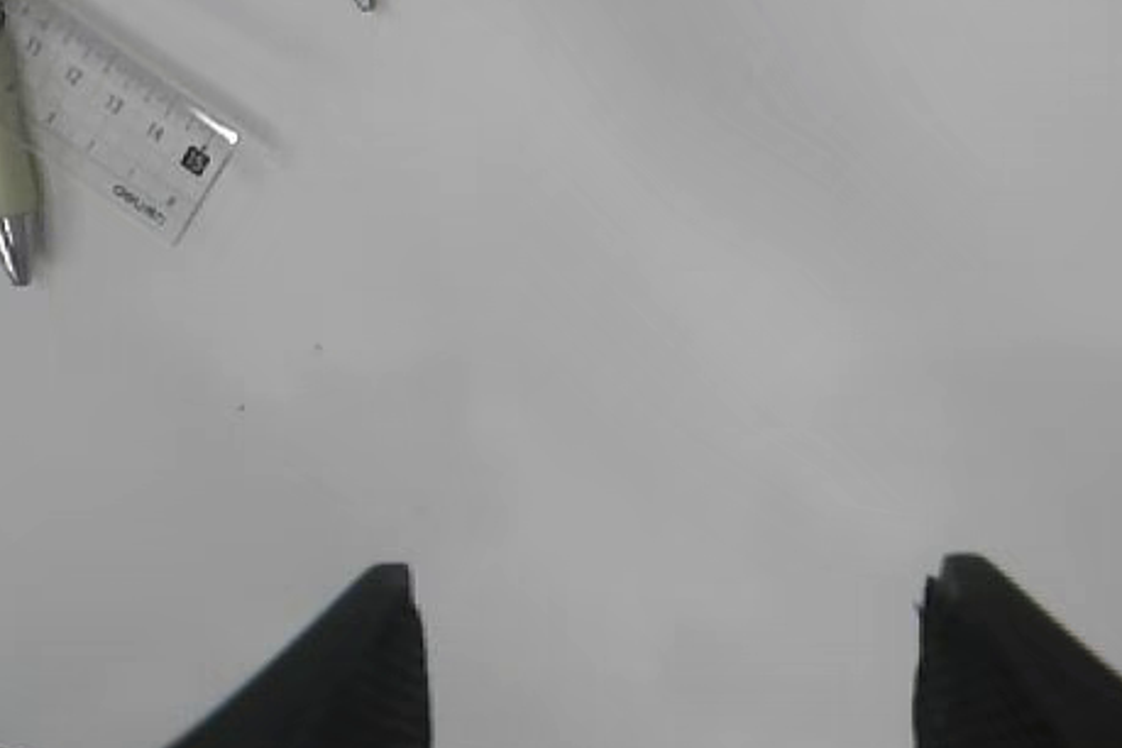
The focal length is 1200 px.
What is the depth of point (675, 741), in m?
0.31
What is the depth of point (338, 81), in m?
0.27
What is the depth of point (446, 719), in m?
0.31
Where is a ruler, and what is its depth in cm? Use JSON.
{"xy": [106, 121], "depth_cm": 25.4}
